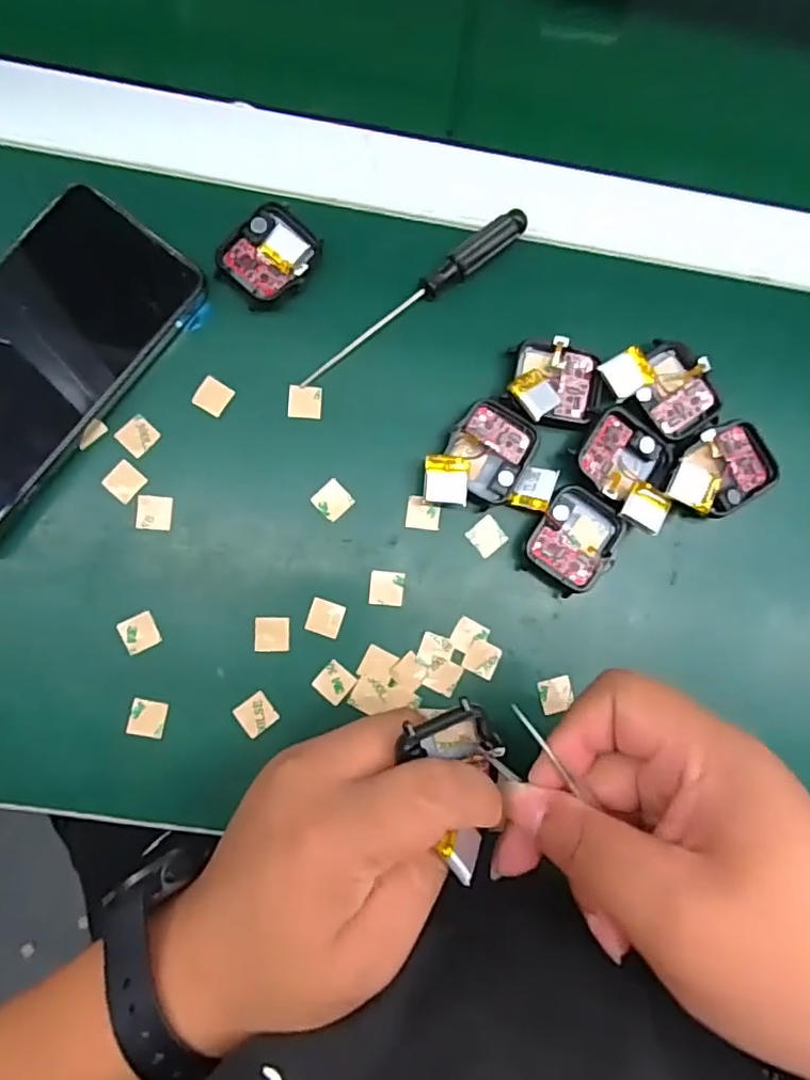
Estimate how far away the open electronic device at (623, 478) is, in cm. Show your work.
Opposite edges: (586, 435), (671, 509)
Physical size ≈ 5.2 cm
Size in pixels = √((671 − 586)² + (509 − 435)²) = 113 px
Focal length ≈ 630 px
Distance from the camera = focal length × physical size / size in pixels = 630 × 5.2 / 113 = 29.0 cm
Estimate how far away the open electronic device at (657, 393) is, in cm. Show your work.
Opposite edges: (628, 347), (686, 437)
Physical size ≈ 5.1 cm
Size in pixels = √((686 − 628)² + (437 − 347)²) = 107 px
Distance from the camera = focal length × physical size / size in pixels = 630 × 5.1 / 107 = 30.0 cm
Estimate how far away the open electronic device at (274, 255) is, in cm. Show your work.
Opposite edges: (298, 220), (234, 287)
Physical size ≈ 4.3 cm
Size in pixels = √((298 − 234)² + (287 − 220)²) = 93 px
Distance from the camera = focal length × physical size / size in pixels = 630 × 4.3 / 93 = 29.1 cm
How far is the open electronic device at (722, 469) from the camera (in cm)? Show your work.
Opposite edges: (673, 502), (763, 440)
Physical size ≈ 5.1 cm
Size in pixels = √((763 − 673)² + (502 − 440)²) = 109 px
Distance from the camera = focal length × physical size / size in pixels = 630 × 5.1 / 109 = 29.5 cm
